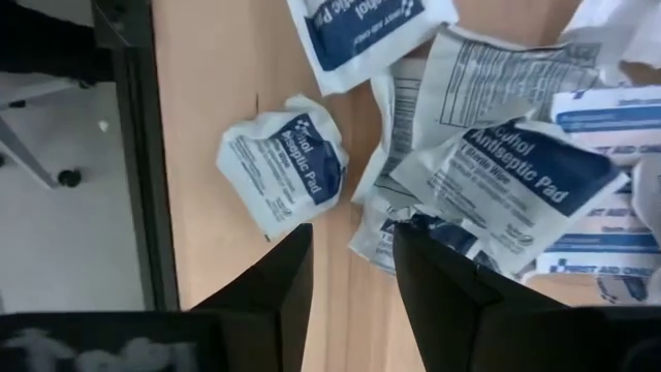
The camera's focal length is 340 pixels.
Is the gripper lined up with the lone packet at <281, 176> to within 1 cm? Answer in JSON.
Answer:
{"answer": false}
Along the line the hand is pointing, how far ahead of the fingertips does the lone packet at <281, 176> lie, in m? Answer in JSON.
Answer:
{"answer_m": 0.022}
